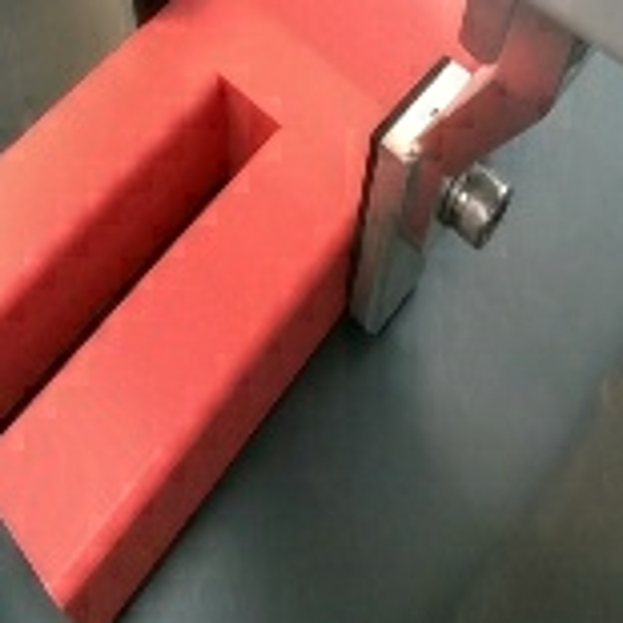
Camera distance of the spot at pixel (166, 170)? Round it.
14 cm
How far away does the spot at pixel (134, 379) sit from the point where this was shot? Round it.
11 cm
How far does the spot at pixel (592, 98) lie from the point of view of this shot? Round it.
17 cm
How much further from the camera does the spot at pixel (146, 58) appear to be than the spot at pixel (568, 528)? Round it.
3 cm
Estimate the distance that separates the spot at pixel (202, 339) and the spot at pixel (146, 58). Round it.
6 cm
